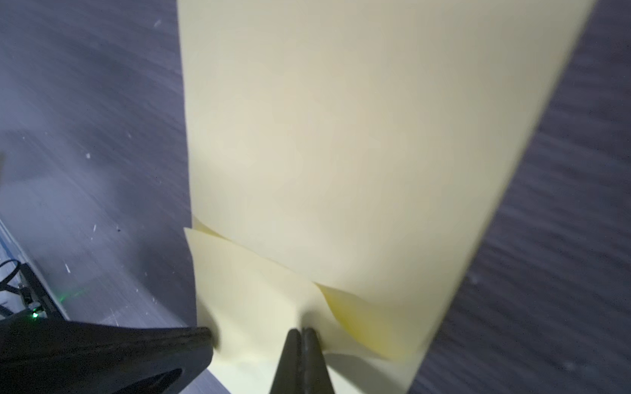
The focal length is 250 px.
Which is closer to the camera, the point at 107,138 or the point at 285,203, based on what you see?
the point at 285,203

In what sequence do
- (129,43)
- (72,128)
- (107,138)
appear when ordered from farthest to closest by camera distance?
1. (72,128)
2. (107,138)
3. (129,43)

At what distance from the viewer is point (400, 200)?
6.7 cm

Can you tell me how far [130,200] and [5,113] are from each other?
21.7cm

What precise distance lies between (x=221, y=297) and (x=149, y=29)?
11.1 centimetres

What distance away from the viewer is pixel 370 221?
7.3 centimetres

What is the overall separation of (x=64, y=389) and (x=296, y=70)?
0.126 m

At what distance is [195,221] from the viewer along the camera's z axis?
0.117 meters

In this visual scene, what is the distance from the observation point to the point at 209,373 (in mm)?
149

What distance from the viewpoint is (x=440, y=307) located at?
0.228 feet

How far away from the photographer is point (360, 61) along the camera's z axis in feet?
0.202

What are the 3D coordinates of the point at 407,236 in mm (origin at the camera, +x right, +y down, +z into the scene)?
(24, 10, 69)

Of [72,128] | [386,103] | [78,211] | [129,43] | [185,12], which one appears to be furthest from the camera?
[78,211]

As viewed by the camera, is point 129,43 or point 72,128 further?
point 72,128

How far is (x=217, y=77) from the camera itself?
83mm

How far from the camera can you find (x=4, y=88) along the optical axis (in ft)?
0.693

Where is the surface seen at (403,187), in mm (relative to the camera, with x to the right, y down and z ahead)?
(22, -2, 66)

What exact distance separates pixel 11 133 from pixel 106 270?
0.177 metres

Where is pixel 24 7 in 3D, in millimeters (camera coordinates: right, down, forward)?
(-179, -110, 149)

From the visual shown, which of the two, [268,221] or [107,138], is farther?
[107,138]

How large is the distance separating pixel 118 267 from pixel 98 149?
0.084 m

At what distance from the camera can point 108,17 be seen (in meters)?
0.108

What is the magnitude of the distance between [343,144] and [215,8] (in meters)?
0.056
